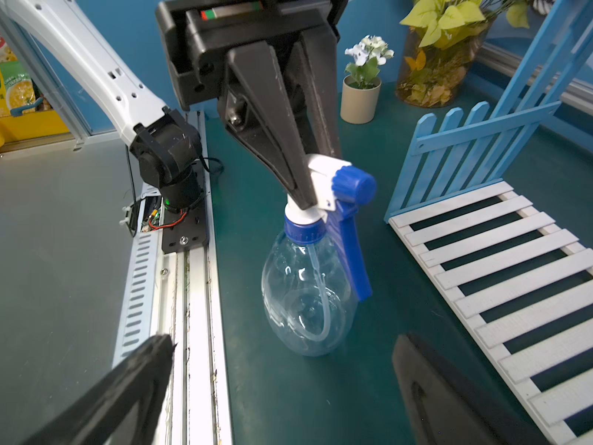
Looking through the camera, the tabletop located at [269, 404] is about 27 centimeters away.
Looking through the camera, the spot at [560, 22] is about 26 centimeters away.
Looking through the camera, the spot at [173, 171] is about 34 centimeters away.
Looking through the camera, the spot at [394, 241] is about 39 centimeters away.
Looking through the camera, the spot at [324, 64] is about 13 centimeters away.
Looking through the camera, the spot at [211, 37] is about 11 centimeters away.
